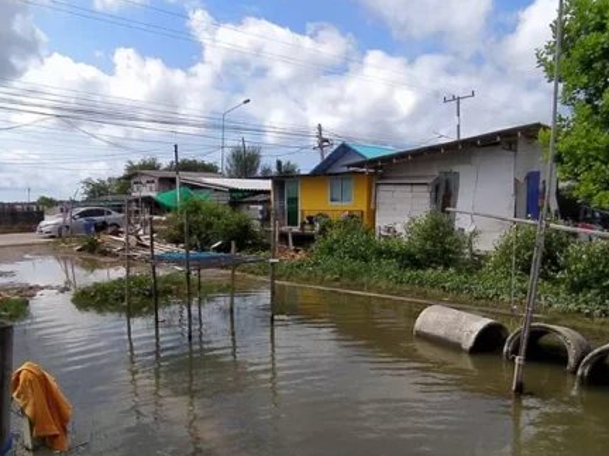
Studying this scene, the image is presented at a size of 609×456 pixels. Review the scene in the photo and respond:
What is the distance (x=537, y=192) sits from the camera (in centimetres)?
1759

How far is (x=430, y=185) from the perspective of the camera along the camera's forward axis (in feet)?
61.3

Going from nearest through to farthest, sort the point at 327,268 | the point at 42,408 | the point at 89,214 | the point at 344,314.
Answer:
the point at 42,408, the point at 344,314, the point at 327,268, the point at 89,214

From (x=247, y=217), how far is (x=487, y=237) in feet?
32.6

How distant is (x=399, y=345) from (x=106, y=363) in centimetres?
559

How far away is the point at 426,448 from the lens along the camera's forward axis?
606 centimetres

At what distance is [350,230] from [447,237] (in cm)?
371

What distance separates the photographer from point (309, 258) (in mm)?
18965

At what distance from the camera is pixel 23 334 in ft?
34.0

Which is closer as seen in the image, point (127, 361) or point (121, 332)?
point (127, 361)

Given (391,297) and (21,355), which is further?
(391,297)

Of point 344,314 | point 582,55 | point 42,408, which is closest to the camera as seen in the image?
point 42,408

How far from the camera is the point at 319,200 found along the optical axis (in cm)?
2281

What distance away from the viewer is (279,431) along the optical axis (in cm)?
637

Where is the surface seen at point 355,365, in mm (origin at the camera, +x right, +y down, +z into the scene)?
(883, 2440, 9073)

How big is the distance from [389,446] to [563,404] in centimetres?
311

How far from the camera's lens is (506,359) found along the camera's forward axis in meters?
9.42

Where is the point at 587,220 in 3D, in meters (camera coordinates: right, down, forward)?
(10.23, -0.19, 19.88)

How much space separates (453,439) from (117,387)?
4883 mm

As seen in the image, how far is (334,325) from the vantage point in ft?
39.1

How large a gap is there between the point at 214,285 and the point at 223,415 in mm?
10223

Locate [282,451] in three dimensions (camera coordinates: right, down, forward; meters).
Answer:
(-0.26, 2.60, 5.85)

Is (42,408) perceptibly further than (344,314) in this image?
No
